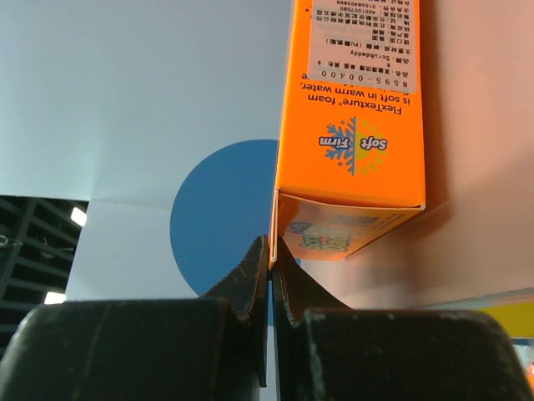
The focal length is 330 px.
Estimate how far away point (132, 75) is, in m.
0.473
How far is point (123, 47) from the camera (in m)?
0.421
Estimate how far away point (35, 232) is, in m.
2.296
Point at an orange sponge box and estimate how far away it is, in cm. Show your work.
Location: (349, 184)
Opposite edges: (281, 130), (421, 130)
Span in the image = 421 − 281 = 140 px
Physical span ≈ 4.9 cm
Depth = focal length × physical span ÷ span in the image = 330 × 4.9 ÷ 140 = 11.6 cm
